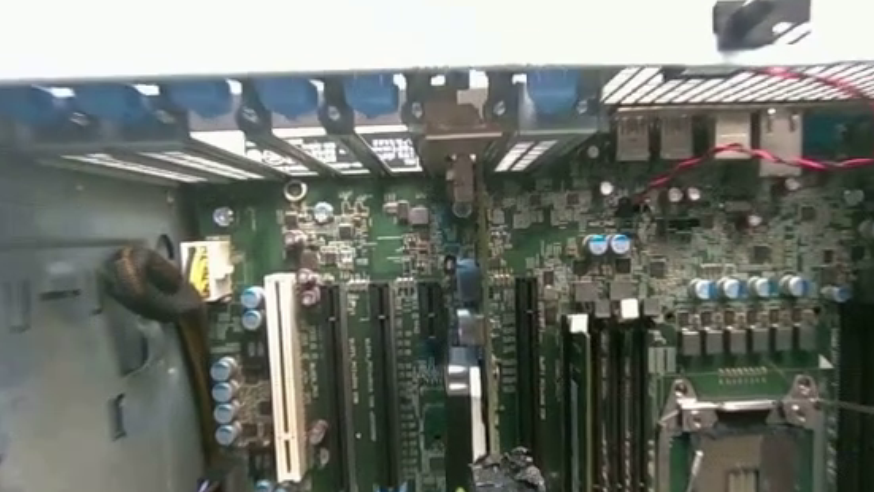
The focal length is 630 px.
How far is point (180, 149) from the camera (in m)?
0.163
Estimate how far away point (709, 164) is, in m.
0.261
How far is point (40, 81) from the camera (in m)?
0.112
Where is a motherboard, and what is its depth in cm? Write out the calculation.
Pixel: (611, 313)
Endpoints: (211, 346), (841, 359)
Apparent span = √((841 − 211)² + (359 − 346)²) = 630 px
True span ≈ 27.6 cm
Distance from the camera = focal length × true span ÷ apparent span = 630 × 27.6 ÷ 630 = 27.6 cm
